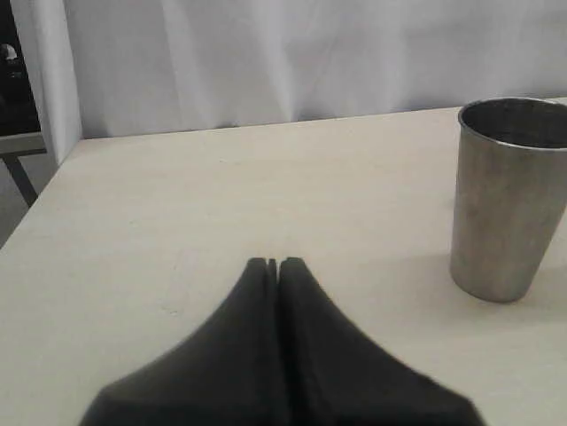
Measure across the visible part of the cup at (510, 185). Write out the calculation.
Actual size ~ 16.0 cm
Edge pixels: (504, 302), (515, 98)
Size in the image = sqrt((515 - 504)**2 + (302 - 98)**2) = 204 px
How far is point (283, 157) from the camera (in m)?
0.59
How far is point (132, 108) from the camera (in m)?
0.66
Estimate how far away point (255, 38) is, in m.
0.62
